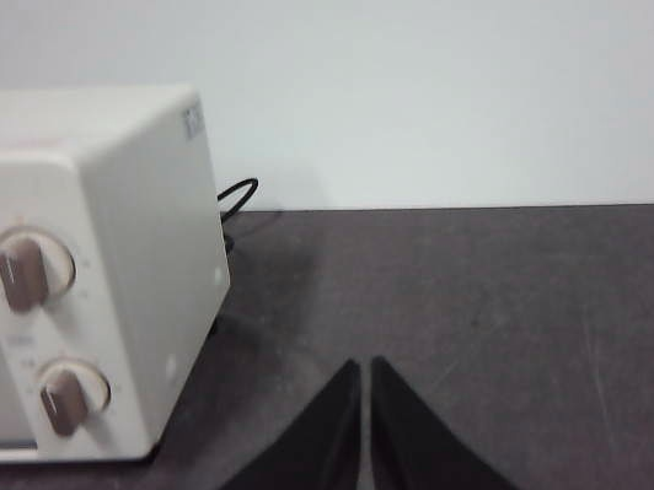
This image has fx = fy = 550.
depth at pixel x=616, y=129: 67.2 centimetres
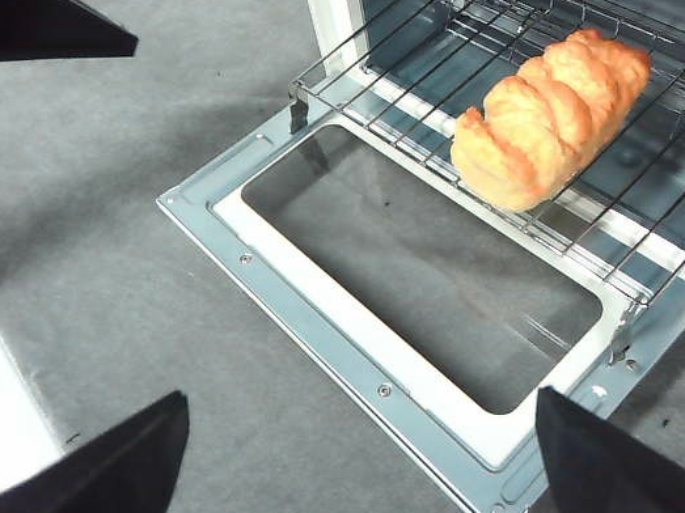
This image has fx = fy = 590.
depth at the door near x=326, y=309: 33.0 centimetres
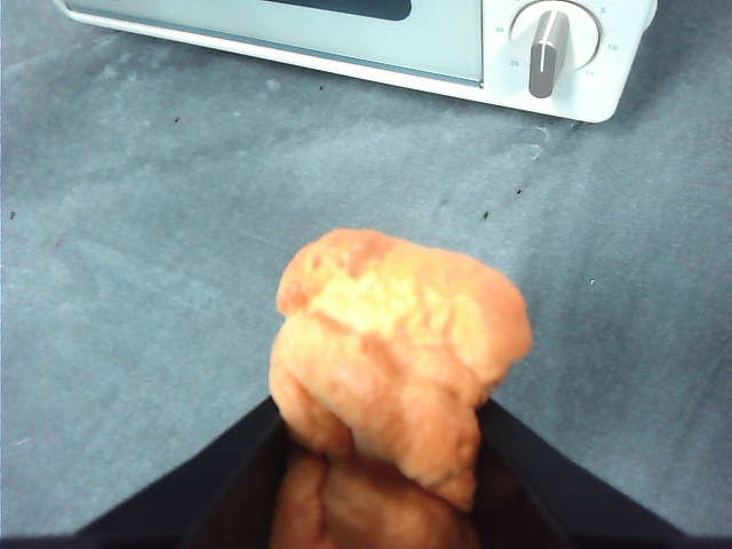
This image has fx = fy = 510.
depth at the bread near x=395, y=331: 9.1 centimetres
